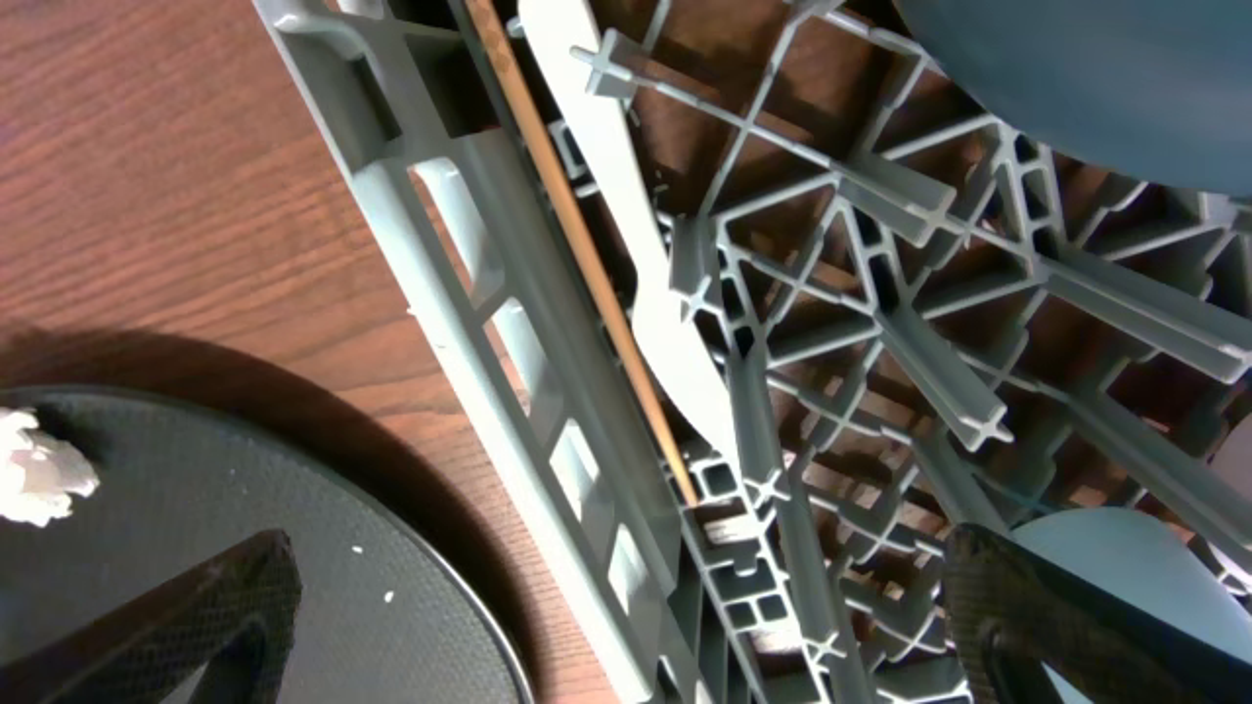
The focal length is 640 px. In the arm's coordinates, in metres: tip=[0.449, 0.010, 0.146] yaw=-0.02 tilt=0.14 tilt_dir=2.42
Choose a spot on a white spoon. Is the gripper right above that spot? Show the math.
White spoon: at (671, 347)
Going straight down, the gripper lands at: (661, 329)
Gap right in the picture ≈ 0.004 m
Gap up in the picture ≈ -0.007 m
Picture right, in the arm's axes = (cos(yaw), sin(yaw)) = (cos(-0.02), sin(-0.02)) = (1.000, -0.020)
Picture up, in the arm's axes = (-sin(yaw), cos(yaw)) = (0.020, 1.000)
Move = gap right × picture right + gap up × picture up = 0.004 × (1.000, -0.020) + (-0.007) × (0.020, 1.000) = (0.004, -0.007) m
Target = tip + move = (0.449, 0.010) + (0.004, -0.007) = (0.453, 0.003) m
Distance to move = √(0.004² + (-0.007)²) = 0.008 m
Lined up (within 0.02 m)? 0.008 < 0.02, so yes
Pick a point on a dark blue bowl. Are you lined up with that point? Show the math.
Dark blue bowl: at (1096, 79)
Going straight down, the gripper lands at: (661, 329)
Gap right in the picture ≈ 0.088 m
Gap up in the picture ≈ 0.074 m
Picture right, in the arm's axes = (cos(yaw), sin(yaw)) = (cos(-0.02), sin(-0.02)) = (1.000, -0.020)
Picture up, in the arm's axes = (-sin(yaw), cos(yaw)) = (0.020, 1.000)
Move = gap right × picture right + gap up × picture up = 0.088 × (1.000, -0.020) + 0.074 × (0.020, 1.000) = (0.089, 0.072) m
Target = tip + move = (0.449, 0.010) + (0.089, 0.072) = (0.538, 0.082) m
Distance to move = √(0.089² + 0.072²) = 0.114 m
Lined up (within 0.02 m)? 0.114 ≥ 0.02, so no
